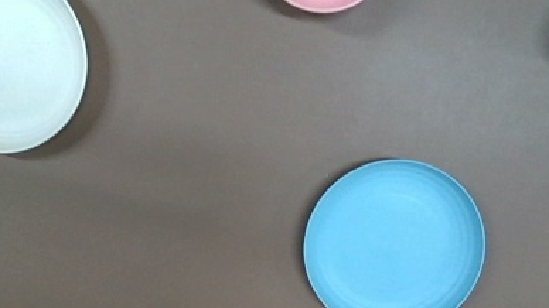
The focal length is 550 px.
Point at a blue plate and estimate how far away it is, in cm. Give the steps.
Position in the image: (394, 236)
Edge pixels: (304, 247), (484, 247)
Apparent span = 484 - 304 = 180 px
Real span ~ 20.1 cm
Depth = focal length * real span / apparent span = 550 * 20.1 / 180 = 61.4 cm
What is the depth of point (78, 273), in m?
0.643
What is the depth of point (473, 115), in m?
0.593
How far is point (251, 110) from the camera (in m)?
0.598
